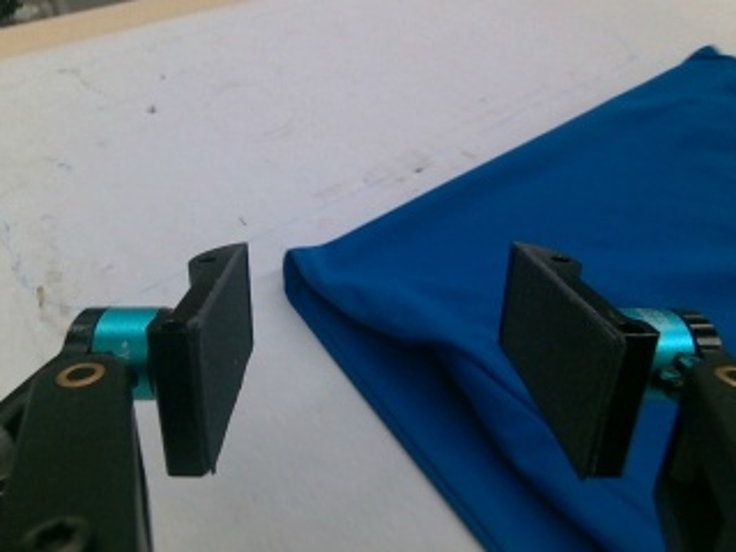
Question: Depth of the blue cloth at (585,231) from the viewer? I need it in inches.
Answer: About 9.3in.

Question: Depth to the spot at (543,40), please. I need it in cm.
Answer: Maybe 38.1cm.

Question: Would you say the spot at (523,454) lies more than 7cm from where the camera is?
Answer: yes

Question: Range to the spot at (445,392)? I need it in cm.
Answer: Close to 17.8cm.

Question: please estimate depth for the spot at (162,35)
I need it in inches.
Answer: It's roughly 12.6in from the lens.

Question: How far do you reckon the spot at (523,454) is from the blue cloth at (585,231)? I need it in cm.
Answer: My estimate is 11.9cm.

